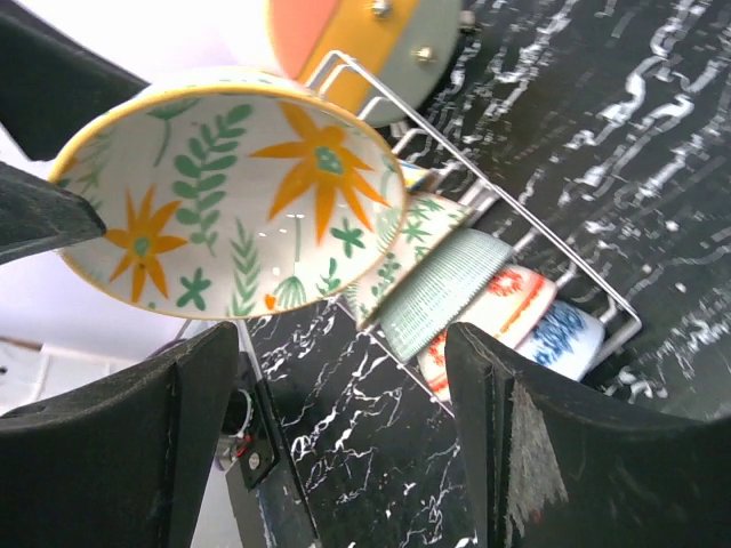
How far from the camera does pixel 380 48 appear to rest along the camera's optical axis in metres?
0.487

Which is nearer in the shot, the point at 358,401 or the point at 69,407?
the point at 69,407

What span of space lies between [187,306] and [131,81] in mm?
91

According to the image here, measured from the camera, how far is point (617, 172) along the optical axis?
37.2 cm

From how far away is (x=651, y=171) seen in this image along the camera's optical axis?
1.157 feet

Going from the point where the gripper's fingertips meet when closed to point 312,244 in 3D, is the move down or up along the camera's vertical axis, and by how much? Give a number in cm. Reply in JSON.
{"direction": "up", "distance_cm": 3.2}

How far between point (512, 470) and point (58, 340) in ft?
2.971

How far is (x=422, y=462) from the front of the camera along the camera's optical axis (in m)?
0.415

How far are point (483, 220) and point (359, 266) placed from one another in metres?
0.289

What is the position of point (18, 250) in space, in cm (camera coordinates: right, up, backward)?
(-10.1, 0.8, -13.0)

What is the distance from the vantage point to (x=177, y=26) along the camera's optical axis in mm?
589

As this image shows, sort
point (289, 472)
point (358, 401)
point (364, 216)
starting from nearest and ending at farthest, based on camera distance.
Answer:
point (364, 216) < point (358, 401) < point (289, 472)

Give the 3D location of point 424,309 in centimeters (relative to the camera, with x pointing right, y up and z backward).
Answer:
(3.5, -1.9, -27.3)

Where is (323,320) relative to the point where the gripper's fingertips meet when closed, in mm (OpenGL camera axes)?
(-47, -38, -436)

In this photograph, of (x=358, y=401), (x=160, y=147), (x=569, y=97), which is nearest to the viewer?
(x=160, y=147)

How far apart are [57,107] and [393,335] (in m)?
0.212

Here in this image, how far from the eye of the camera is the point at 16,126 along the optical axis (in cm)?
17.9

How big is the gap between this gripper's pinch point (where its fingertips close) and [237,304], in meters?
0.074

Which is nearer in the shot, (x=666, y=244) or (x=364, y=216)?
(x=364, y=216)

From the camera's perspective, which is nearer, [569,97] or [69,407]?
[69,407]

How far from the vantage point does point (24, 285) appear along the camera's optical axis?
70.1 centimetres

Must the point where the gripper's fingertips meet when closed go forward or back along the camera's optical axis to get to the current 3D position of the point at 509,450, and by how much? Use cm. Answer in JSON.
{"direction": "back", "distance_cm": 5.7}

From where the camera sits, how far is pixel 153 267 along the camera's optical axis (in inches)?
7.21

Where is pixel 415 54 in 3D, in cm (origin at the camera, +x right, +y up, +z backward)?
(5.6, 25.6, -51.1)

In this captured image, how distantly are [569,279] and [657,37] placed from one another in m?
0.226

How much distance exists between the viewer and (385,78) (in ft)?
1.660

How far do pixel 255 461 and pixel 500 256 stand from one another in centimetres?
45.7
